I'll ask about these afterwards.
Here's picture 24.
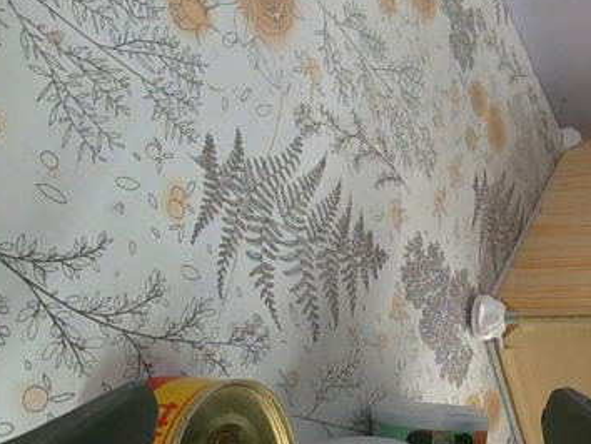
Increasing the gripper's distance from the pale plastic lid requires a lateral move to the left.
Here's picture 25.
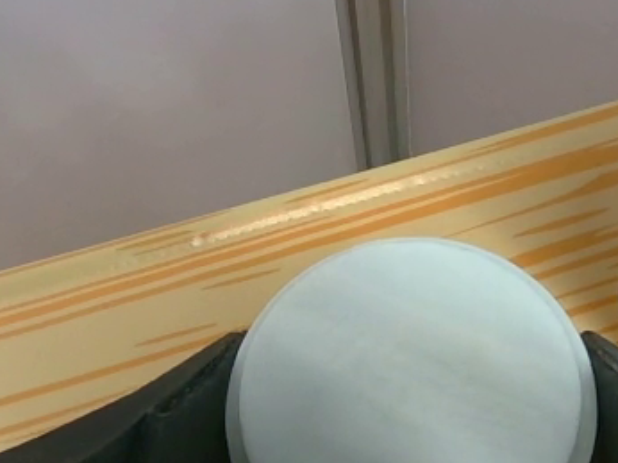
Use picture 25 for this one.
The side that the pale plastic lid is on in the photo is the right.
